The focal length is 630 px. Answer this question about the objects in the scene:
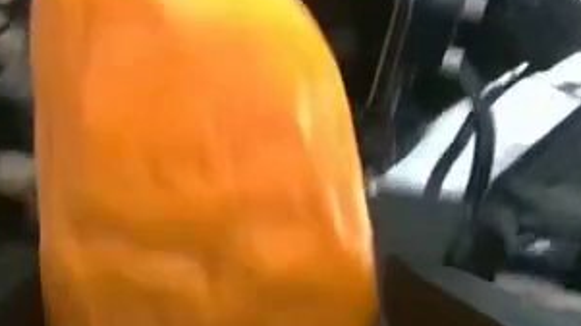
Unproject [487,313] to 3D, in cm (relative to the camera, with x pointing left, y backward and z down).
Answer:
(-2.5, -8.6, 1.9)

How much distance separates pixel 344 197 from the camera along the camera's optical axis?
3.52 inches

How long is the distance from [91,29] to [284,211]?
1.42 inches

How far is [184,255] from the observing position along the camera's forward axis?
0.277 ft

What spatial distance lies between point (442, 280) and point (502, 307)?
11mm

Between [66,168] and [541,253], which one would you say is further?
[541,253]

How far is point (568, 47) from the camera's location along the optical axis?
0.23m

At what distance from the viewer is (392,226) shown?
150 mm

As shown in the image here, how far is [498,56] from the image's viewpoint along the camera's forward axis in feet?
0.76

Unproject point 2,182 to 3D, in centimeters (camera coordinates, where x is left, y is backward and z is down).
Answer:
(9.3, -19.1, 0.6)

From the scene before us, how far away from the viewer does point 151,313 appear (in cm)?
8.5

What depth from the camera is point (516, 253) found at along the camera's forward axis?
170 mm

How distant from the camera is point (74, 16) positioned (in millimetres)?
83

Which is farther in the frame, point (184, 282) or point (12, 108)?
point (12, 108)

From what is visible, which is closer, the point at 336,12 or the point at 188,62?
the point at 188,62

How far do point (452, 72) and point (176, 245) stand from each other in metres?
0.17

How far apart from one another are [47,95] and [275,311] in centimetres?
4.5

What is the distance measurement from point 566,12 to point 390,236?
0.12 meters

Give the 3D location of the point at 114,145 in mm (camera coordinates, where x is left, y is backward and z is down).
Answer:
(24, -83, -2)

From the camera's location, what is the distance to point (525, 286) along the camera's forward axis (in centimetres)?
16.4
